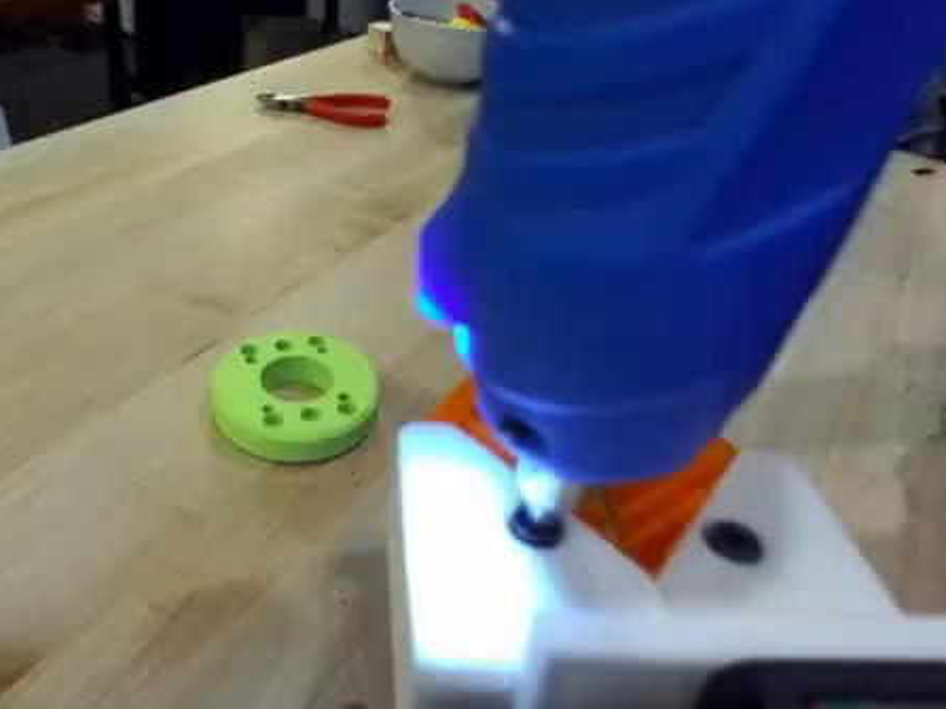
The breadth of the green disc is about 85 mm.
